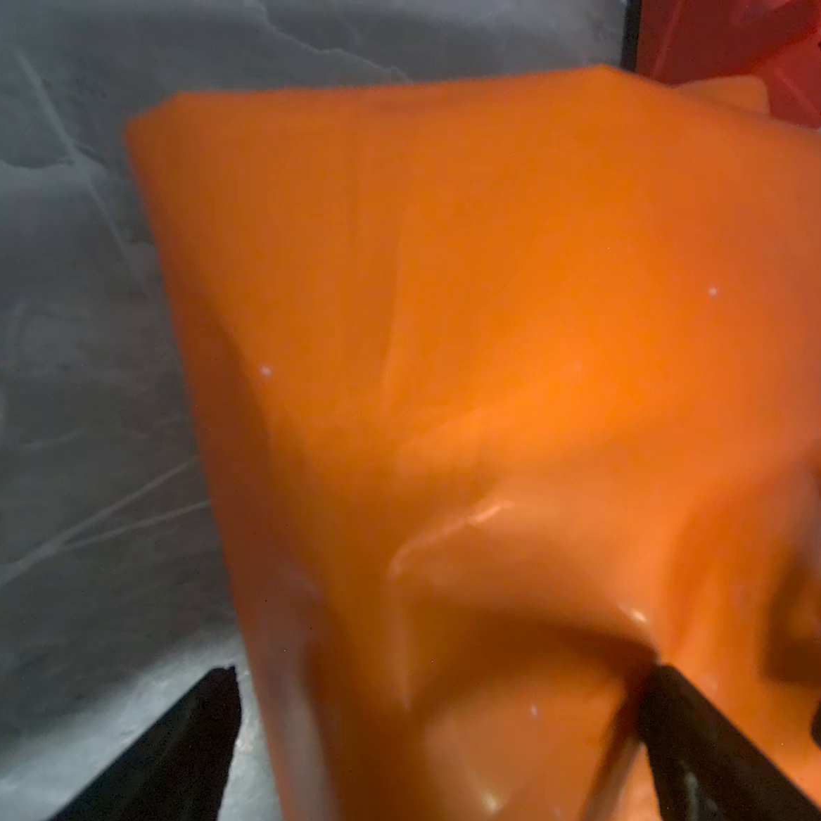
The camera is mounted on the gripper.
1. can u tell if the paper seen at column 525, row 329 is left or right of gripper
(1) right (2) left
(1) right
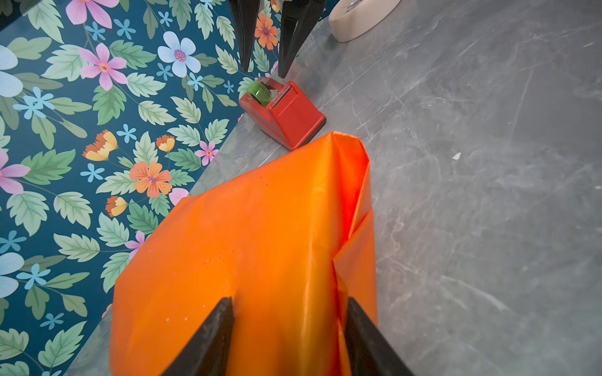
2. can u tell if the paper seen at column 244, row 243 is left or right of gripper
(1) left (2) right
(1) left
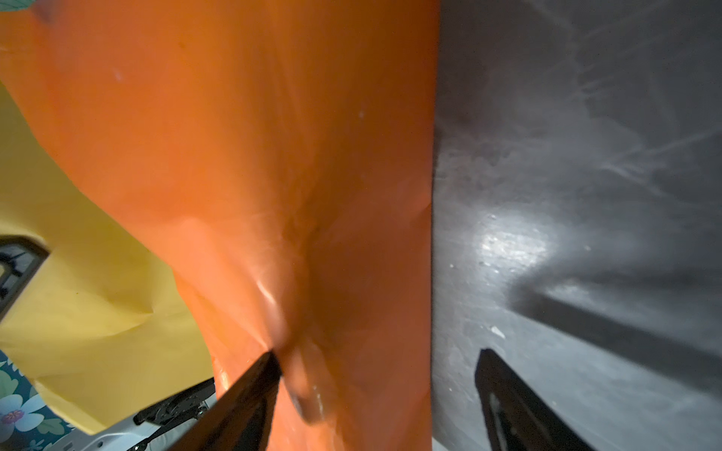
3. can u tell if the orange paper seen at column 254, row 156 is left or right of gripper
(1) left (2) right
(1) left
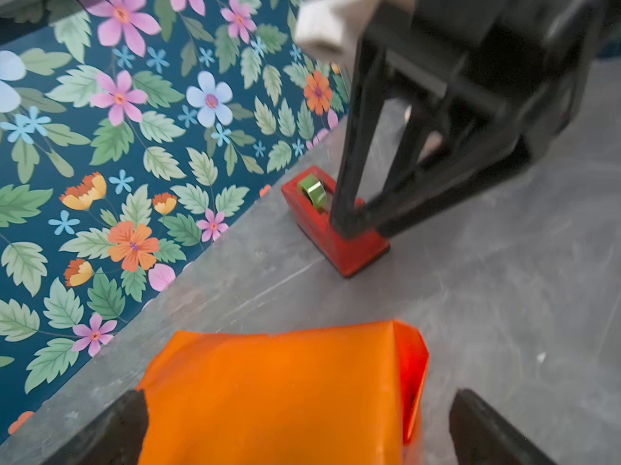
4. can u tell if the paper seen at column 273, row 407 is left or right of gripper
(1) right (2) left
(2) left
